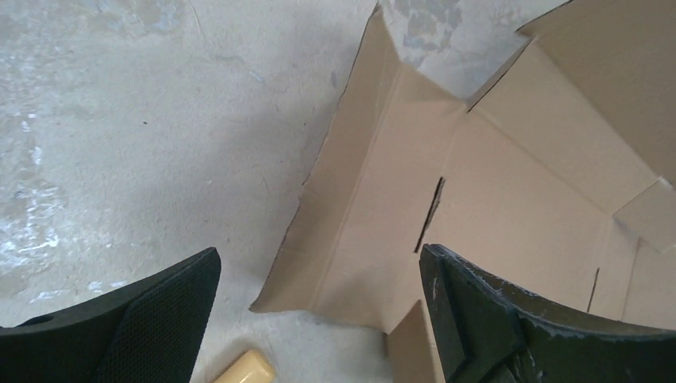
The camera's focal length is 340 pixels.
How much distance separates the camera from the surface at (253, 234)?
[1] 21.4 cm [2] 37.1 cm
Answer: [1]
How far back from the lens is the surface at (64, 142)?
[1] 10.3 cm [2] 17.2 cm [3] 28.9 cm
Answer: [2]
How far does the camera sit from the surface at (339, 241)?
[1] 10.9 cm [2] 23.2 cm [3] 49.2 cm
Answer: [2]
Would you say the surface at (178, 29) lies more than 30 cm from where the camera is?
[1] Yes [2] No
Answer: [2]
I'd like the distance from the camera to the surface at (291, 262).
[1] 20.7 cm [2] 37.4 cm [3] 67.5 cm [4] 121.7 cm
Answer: [1]
